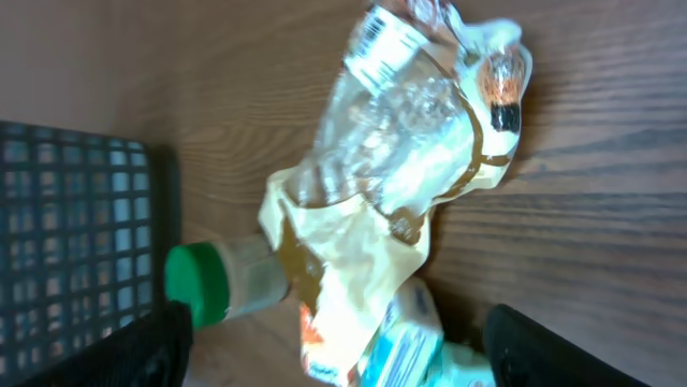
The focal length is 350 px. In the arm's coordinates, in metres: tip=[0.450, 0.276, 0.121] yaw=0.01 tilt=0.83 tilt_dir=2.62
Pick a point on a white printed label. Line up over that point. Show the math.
White printed label: pixel (383, 34)
Spot straight below the gripper: (499, 251)
Offset right in the picture ≈ -0.057 m
Offset up in the picture ≈ 0.120 m
Picture right, in the arm's axes = (cos(yaw), sin(yaw)) = (cos(0.01), sin(0.01)) = (1.000, 0.010)
Picture up, in the arm's axes = (-sin(yaw), cos(yaw)) = (-0.010, 1.000)
Move = offset right × picture right + offset up × picture up = -0.057 × (1.000, 0.010) + 0.120 × (-0.010, 1.000) = (-0.058, 0.119) m
Goal = tip + move = (0.450, 0.276) + (-0.058, 0.119) = (0.392, 0.395) m
Distance to move = √((-0.058)² + 0.119²) = 0.132 m
Lined up already (within 0.02 m)? 0.132 ≥ 0.02, so no
